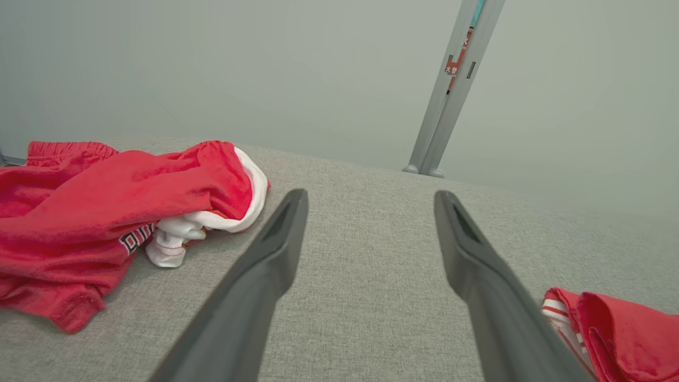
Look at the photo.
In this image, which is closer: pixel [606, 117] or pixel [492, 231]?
pixel [492, 231]
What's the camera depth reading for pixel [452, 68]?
approximately 25.0 in
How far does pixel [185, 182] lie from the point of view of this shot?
approximately 9.4 in
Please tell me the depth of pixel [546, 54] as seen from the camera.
approximately 24.0 in
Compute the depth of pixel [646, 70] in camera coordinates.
approximately 24.2 in
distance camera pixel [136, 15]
approximately 23.6 in
